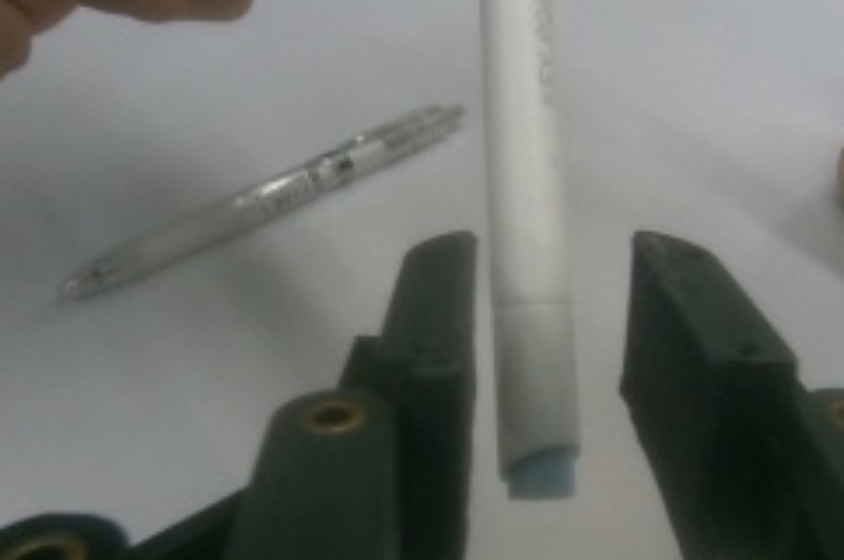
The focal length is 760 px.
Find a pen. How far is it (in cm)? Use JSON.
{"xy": [253, 208], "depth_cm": 24.3}
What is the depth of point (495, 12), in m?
0.134
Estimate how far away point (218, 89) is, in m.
0.301
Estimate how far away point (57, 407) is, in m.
0.196
